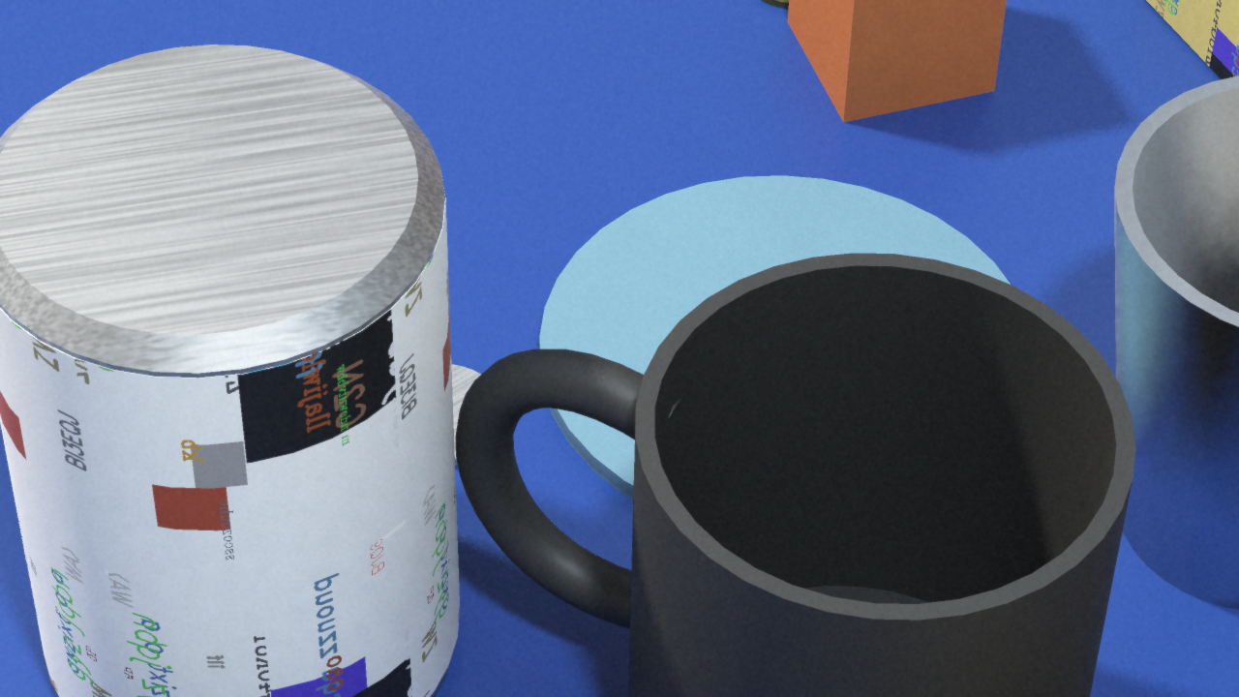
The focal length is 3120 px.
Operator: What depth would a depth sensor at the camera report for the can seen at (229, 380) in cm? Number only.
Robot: 46.2
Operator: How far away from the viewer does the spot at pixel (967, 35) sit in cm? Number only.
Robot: 65.4
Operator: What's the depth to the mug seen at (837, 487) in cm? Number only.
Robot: 54.7
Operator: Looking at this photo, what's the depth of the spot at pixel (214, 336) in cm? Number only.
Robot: 46.0
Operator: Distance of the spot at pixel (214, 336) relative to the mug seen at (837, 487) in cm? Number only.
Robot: 13.3
